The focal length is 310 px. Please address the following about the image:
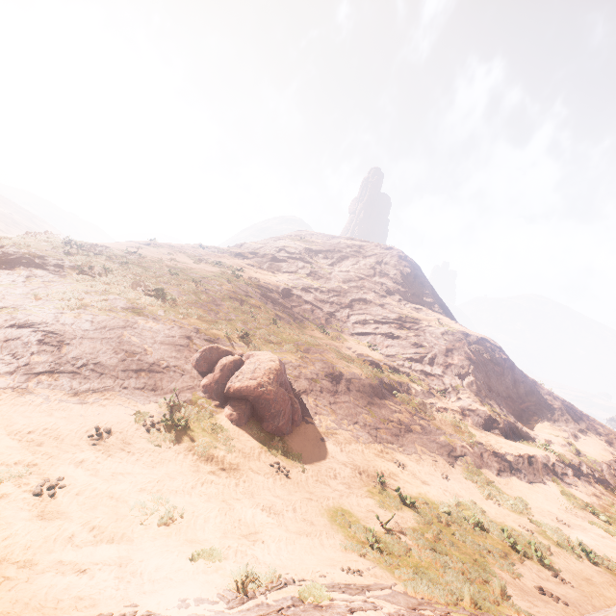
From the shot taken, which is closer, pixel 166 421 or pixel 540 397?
pixel 166 421

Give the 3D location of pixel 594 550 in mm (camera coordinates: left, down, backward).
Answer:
(-12217, 10328, -13141)

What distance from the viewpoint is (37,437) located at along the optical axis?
8.98 m

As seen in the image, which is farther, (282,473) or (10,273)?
(10,273)

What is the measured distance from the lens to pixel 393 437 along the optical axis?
1717 cm

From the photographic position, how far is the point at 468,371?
28.7 metres

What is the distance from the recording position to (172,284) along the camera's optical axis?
68.4 ft

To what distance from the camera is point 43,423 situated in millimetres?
9570

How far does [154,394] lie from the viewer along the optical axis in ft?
40.9

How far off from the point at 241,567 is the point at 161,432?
5891 millimetres

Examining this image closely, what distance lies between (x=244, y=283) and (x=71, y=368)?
1699cm

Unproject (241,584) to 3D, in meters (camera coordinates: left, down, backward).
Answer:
(1.21, 5.02, -5.59)

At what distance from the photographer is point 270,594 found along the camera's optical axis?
5625 millimetres

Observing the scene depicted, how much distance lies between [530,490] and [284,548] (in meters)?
17.4

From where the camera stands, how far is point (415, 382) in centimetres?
2461

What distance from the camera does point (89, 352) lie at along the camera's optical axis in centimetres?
1261

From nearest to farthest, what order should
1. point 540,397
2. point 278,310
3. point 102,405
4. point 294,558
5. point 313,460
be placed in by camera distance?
point 294,558 < point 102,405 < point 313,460 < point 278,310 < point 540,397

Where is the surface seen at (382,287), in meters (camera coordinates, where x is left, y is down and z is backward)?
(-10.10, -2.80, -41.72)

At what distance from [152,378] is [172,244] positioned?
79.1 ft

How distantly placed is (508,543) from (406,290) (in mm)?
35197

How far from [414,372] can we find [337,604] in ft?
73.6

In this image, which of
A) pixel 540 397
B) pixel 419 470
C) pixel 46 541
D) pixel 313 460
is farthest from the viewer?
pixel 540 397

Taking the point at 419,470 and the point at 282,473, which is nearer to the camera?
the point at 282,473
